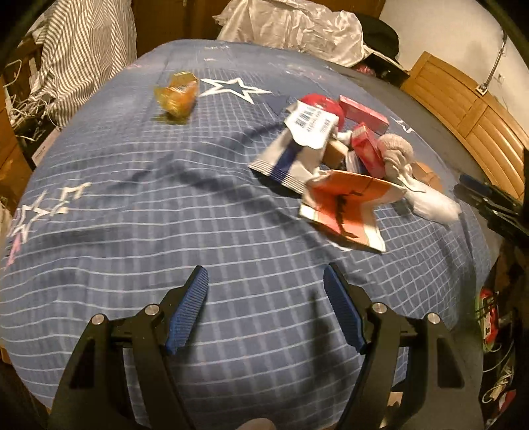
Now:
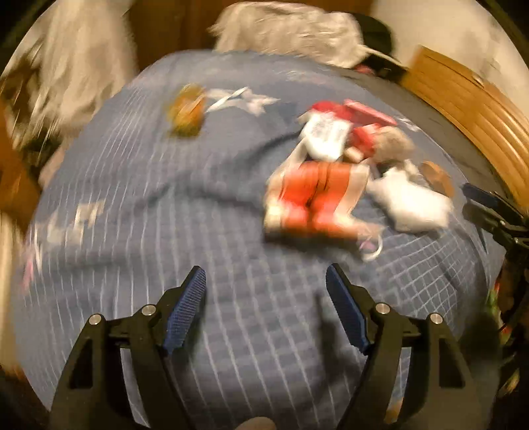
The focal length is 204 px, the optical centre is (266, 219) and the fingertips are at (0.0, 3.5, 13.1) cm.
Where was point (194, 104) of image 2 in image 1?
[185, 90]
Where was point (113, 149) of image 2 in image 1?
[104, 129]
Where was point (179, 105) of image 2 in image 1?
[170, 90]
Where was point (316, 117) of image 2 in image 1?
[302, 108]
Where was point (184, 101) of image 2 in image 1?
[176, 87]
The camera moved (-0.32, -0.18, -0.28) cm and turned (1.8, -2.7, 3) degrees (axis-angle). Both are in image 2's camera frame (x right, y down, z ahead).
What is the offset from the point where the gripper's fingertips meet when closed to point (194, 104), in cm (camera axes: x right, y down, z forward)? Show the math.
Match in image 1: (185, 90)
Lens distortion: too large to triangulate
Estimated depth ≈ 23.6 cm
Right of the camera ≈ -10.0 cm
Down from the camera ≈ -16.1 cm
From the fingertips = (right, down, depth) - fingertips = (-10.0, -16.1, 23.6) - (0.0, 3.5, 13.1) = (-10.0, -19.6, 10.5) cm
Would closing now pinch that exact spot? no
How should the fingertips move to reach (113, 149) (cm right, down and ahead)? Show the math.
Match in image 1: (104, 129)
Lens distortion: too large to triangulate
Estimated depth ≈ 20.7 cm
Right of the camera ≈ -20.9 cm
Down from the camera ≈ -9.7 cm
From the fingertips = (right, down, depth) - fingertips = (-20.9, -9.7, 20.7) - (0.0, 3.5, 13.1) = (-20.9, -13.2, 7.6) cm
Would closing now pinch that exact spot? no
